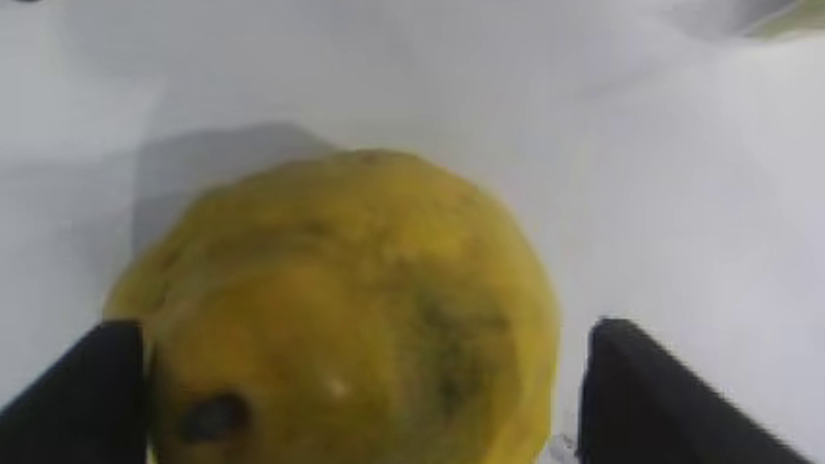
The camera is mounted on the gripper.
The Euclidean distance from the gripper fingertips to the pear is 1.5 centimeters.
